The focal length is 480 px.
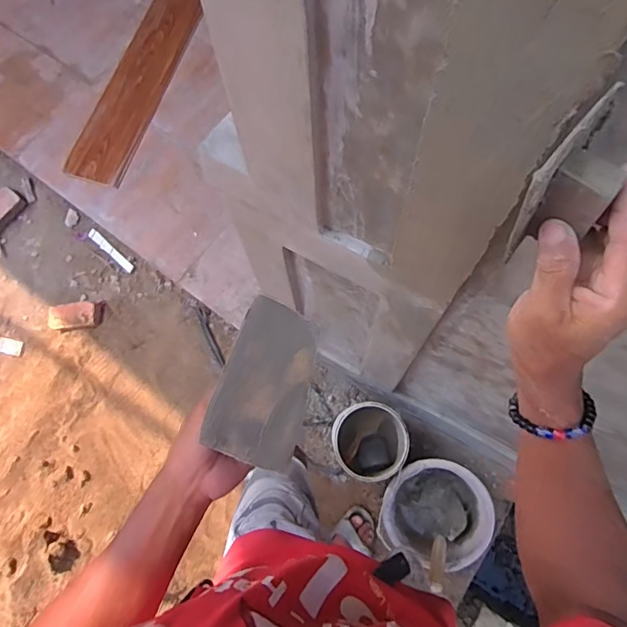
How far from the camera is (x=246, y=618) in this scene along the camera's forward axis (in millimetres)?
311

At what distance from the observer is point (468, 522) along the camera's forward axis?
1.173m

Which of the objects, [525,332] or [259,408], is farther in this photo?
[259,408]

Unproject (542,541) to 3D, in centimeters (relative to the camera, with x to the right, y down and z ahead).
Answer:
(18.2, 18.2, 39.4)

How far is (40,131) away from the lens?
62.06 inches

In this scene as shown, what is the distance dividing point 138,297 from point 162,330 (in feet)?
0.441

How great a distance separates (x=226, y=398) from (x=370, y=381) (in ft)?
2.668

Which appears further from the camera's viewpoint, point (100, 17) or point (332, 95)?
point (100, 17)

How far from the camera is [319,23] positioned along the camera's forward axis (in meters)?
0.359

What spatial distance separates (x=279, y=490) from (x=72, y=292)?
1068mm

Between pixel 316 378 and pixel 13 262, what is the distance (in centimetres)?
102.8

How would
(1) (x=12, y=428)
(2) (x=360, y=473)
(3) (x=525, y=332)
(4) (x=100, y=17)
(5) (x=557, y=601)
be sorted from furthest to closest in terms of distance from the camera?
(4) (x=100, y=17), (1) (x=12, y=428), (2) (x=360, y=473), (5) (x=557, y=601), (3) (x=525, y=332)

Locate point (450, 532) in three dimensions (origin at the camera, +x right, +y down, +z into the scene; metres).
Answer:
(0.328, 0.524, 1.179)

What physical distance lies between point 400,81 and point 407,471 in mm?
975

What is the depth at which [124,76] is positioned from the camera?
1.640 meters

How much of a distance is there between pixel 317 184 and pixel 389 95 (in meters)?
0.175

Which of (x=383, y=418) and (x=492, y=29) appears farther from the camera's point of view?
(x=383, y=418)

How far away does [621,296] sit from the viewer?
0.926 ft

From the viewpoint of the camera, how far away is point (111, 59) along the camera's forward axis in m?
1.654

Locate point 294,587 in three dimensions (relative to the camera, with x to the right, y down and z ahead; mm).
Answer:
(-15, 212, 381)

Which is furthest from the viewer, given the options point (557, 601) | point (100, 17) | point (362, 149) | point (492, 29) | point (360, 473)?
point (100, 17)

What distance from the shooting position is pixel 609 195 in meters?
0.257

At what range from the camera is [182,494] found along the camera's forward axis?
0.421 meters
